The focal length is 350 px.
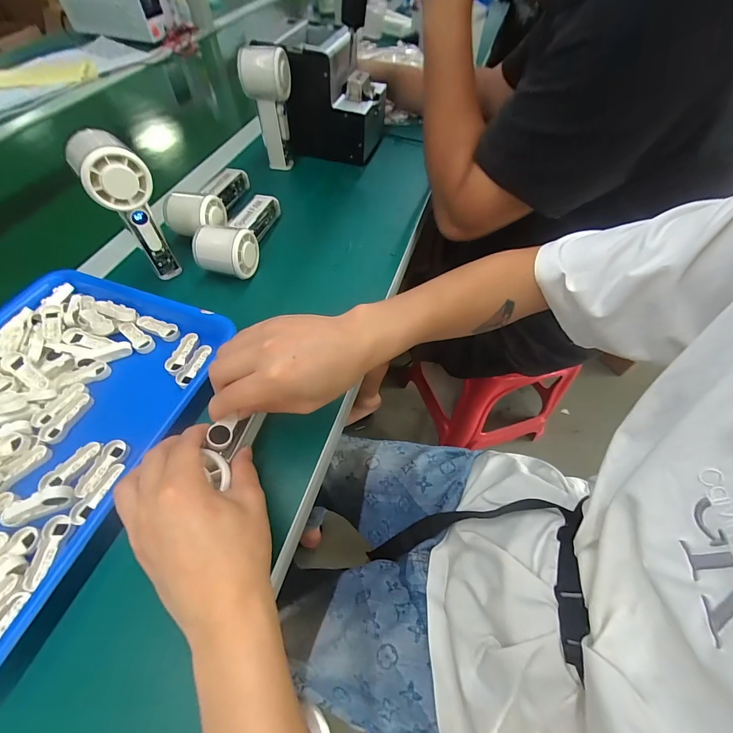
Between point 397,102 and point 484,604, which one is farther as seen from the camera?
point 397,102

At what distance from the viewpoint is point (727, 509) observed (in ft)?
0.682

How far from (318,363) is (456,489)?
0.980ft

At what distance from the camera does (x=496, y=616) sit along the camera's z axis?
34.3 centimetres

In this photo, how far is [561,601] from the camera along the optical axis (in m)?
0.322

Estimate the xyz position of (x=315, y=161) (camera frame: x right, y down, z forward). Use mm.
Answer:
(-88, -353, 597)

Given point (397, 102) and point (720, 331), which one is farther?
point (397, 102)

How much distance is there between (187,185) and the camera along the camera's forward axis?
0.600m

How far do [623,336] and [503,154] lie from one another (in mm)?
227

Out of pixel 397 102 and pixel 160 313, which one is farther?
pixel 397 102

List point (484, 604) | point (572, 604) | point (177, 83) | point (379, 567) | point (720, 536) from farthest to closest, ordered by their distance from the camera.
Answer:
point (177, 83) → point (379, 567) → point (484, 604) → point (572, 604) → point (720, 536)

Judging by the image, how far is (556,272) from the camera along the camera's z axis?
31.5 centimetres

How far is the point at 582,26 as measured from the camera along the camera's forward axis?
31.2cm

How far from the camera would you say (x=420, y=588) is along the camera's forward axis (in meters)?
0.406

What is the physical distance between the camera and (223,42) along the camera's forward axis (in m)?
1.054

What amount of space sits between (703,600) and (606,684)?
92 millimetres

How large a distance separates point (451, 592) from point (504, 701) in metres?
0.095

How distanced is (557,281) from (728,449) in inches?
6.87

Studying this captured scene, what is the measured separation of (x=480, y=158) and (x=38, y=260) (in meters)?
0.702

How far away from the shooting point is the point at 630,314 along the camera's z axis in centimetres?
28.5

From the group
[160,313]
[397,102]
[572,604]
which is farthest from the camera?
[397,102]

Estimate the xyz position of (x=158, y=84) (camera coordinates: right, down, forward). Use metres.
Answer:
(-0.576, -0.780, 0.957)

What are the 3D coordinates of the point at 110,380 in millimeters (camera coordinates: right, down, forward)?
(-261, 14, 353)
